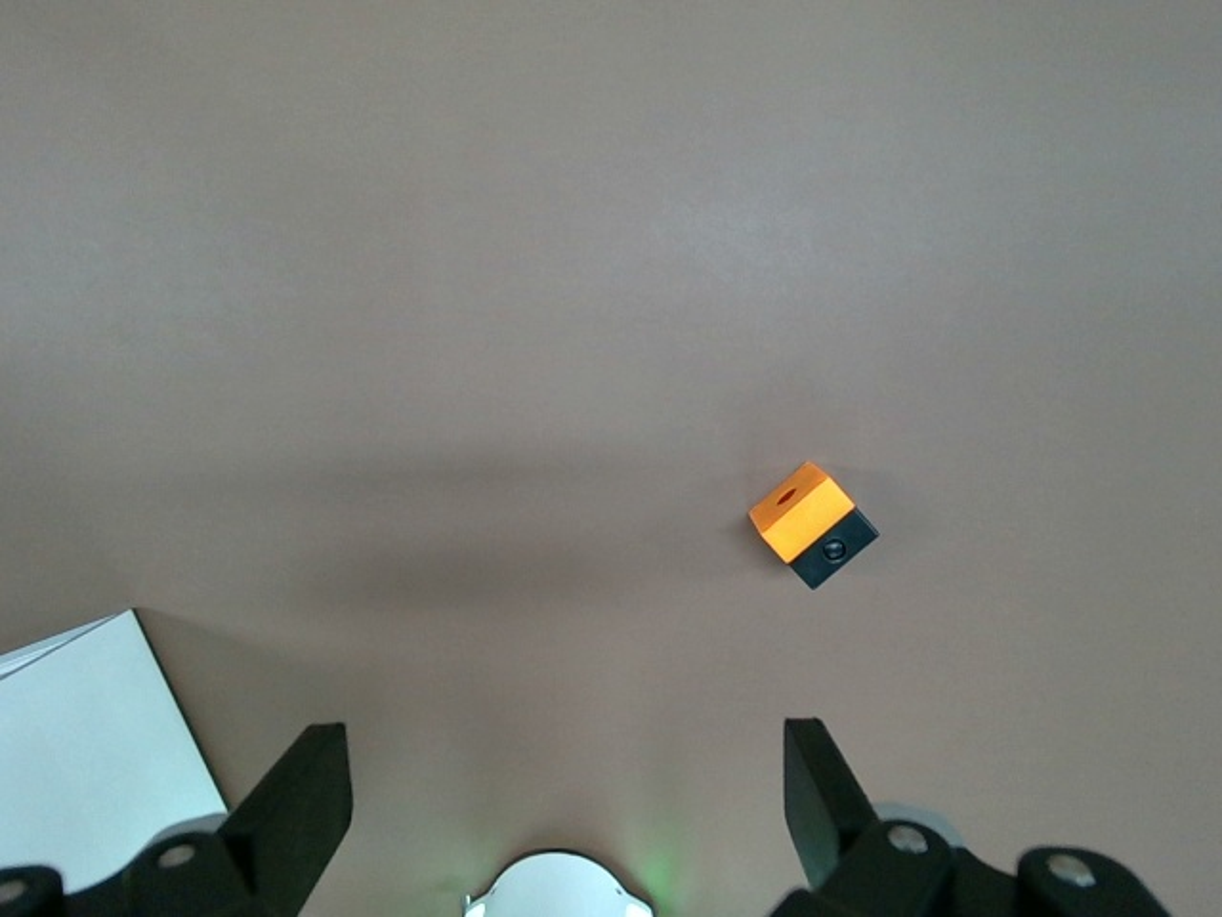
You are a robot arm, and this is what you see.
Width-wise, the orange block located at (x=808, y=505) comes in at 7.0 cm.
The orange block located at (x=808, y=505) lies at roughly 58.2 cm from the camera.
